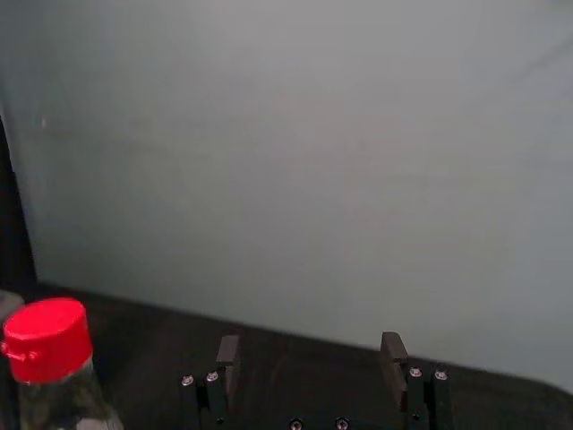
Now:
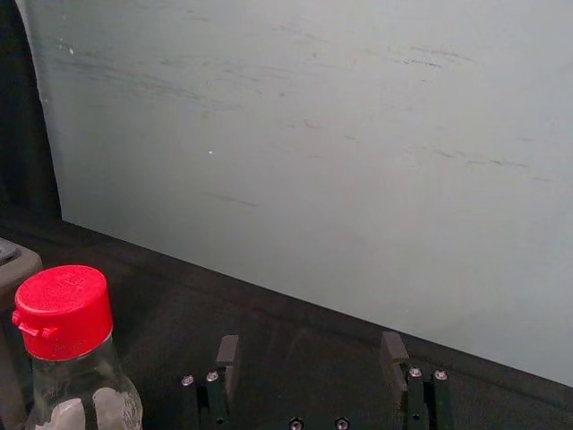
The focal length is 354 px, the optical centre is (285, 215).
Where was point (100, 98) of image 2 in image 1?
[73, 161]
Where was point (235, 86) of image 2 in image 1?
[202, 137]
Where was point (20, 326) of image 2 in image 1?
[8, 353]
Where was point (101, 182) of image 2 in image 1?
[79, 242]
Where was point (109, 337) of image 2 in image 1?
[90, 362]
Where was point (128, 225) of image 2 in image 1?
[108, 282]
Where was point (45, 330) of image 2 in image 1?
[30, 353]
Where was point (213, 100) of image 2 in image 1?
[183, 152]
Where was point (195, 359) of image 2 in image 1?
[181, 398]
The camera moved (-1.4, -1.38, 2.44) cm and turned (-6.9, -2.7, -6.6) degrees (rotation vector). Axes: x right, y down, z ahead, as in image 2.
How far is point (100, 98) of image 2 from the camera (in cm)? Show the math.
In image 1: (73, 161)
Lens distortion: small
Corrected for the turn = (73, 161) rotated by (6.9, 2.7, 6.6) degrees = (99, 95)
Parallax in y = 95 - 98 = -3 px, too small to triangulate
Depth by eye ~ 71.7 cm
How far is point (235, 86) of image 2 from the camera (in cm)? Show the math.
In image 1: (202, 137)
Lens distortion: small
Corrected for the turn = (202, 137) rotated by (6.9, 2.7, 6.6) degrees = (229, 83)
Parallax in x = 229 - 235 = -6 px, too small to triangulate
Depth by eye ~ 62.5 cm
